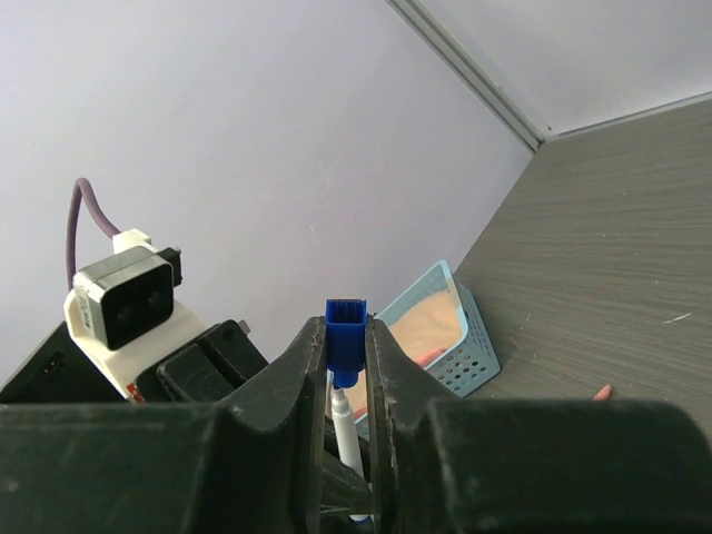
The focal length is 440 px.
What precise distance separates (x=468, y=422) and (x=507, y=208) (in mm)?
837

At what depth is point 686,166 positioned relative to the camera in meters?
0.529

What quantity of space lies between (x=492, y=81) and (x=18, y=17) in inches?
31.09

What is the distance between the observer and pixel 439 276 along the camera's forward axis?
0.705 m

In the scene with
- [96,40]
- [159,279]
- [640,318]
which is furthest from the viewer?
[96,40]

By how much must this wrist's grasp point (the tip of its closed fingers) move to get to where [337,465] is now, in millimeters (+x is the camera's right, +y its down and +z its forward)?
(-3, 69, 47)

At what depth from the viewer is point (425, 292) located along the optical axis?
720 mm

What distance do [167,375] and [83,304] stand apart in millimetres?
54

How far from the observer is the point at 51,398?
249 millimetres

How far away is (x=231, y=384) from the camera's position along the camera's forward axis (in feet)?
0.767

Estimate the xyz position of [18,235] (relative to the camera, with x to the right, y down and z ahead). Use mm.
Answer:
(-512, -57, 666)

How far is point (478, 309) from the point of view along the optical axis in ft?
2.264

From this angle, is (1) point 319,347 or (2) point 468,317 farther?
(2) point 468,317

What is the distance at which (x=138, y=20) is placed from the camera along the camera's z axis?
0.679m

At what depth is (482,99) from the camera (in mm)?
867

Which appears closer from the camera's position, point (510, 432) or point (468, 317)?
point (510, 432)

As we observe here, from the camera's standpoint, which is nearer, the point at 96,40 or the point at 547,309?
the point at 547,309

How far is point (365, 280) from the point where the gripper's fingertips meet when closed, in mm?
692

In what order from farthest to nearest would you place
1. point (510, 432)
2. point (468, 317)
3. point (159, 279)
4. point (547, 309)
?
point (468, 317) > point (547, 309) > point (159, 279) > point (510, 432)

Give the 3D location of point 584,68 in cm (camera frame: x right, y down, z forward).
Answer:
(37.5, -32.6, 69.1)

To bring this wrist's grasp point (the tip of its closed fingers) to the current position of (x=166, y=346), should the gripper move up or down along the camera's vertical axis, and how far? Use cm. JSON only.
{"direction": "down", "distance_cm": 2.3}

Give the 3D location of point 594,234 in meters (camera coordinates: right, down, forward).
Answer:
(0.331, -0.051, 0.586)

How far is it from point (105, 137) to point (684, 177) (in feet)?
2.672

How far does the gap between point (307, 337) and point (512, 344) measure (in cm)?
52.1

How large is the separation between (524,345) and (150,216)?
1.987 feet

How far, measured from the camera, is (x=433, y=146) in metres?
0.849

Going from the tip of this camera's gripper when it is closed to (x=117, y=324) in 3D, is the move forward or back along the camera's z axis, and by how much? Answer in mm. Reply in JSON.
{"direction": "forward", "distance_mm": 69}
